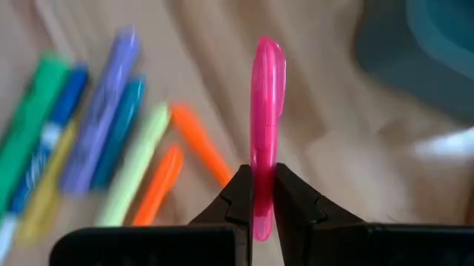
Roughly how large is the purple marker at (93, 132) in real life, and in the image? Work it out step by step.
Real span ≈ 13.1 cm
Endpoints: (71, 193), (133, 27)
Apparent span = √((133 − 71)² + (193 − 27)²) = 177 px
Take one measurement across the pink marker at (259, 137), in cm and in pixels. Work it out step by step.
Real span ≈ 1.1 cm
Endpoints: (250, 137), (277, 139)
Apparent span = √((277 − 250)² + (139 − 137)²) = 27 px
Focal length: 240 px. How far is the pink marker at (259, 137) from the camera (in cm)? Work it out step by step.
Depth = focal length × real span / apparent span = 240 × 1.1 / 27 = 9.8 cm
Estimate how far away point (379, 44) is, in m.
0.185
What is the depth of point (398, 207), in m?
0.228
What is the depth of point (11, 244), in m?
0.155
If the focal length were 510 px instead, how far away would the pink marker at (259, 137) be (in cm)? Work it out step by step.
Depth = focal length × real span / apparent span = 510 × 1.1 / 27 = 20.8 cm
